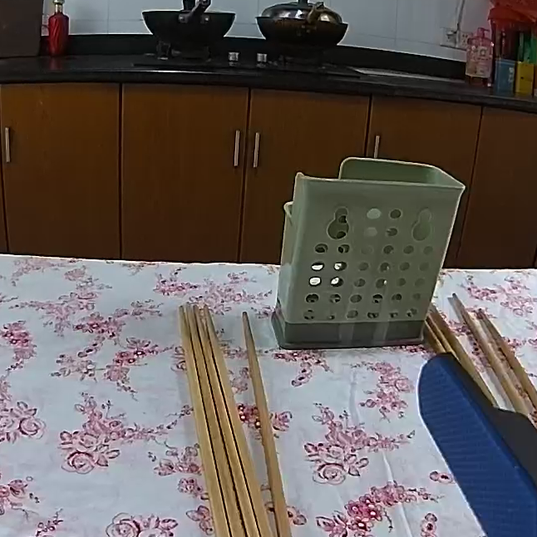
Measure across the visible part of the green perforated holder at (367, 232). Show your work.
Actual size ≈ 15.6 cm
Opposite edges: (359, 346), (377, 160)
Apparent size = √((377 - 359)² + (346 - 160)²) = 187 px
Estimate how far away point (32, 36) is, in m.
1.861
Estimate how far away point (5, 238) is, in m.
1.597
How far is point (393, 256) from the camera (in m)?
0.377
